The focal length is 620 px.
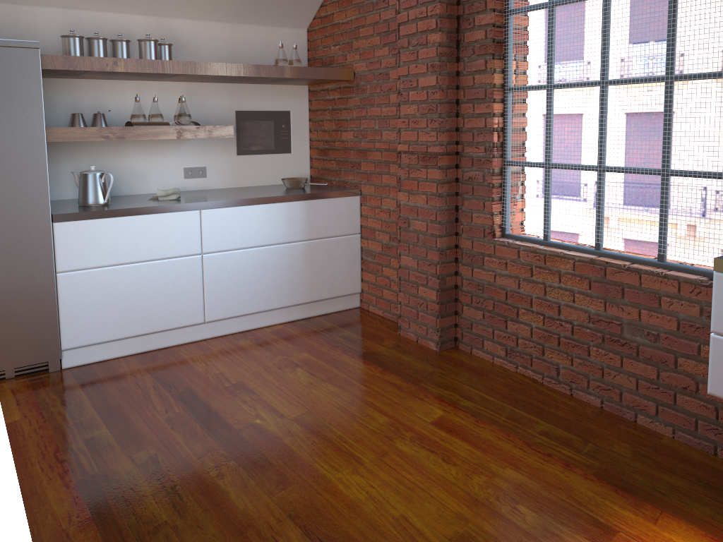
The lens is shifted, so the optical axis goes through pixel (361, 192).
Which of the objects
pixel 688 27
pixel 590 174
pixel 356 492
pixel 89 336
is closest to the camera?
pixel 356 492

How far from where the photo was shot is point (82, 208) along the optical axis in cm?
353

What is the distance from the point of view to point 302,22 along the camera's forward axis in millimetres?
4775

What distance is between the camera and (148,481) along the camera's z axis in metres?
2.33

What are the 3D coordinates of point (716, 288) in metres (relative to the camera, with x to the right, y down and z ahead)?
(1.19, 0.32, 2.08)

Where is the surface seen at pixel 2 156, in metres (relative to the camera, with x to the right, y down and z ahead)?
(-1.82, -0.19, 3.15)

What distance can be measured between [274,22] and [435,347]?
265 cm

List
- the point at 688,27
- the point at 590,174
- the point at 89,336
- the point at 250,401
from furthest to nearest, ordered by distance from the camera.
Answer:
the point at 590,174 → the point at 688,27 → the point at 89,336 → the point at 250,401

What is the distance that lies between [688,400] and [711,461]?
23 centimetres

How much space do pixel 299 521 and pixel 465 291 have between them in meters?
1.80

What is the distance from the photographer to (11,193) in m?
3.19

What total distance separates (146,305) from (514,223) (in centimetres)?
218

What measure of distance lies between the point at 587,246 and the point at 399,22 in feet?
5.49

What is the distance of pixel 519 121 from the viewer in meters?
3.43

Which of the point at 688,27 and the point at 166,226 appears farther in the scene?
the point at 688,27

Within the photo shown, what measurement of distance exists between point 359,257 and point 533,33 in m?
3.83

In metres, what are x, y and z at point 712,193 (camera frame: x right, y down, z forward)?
(3.24, 0.00, 5.73)

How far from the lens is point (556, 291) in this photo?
3054 mm

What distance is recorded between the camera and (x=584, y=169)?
2942 millimetres

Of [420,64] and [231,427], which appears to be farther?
[420,64]

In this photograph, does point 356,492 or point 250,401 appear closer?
point 356,492

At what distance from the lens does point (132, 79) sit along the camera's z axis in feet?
13.3

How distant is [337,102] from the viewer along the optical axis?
459 centimetres
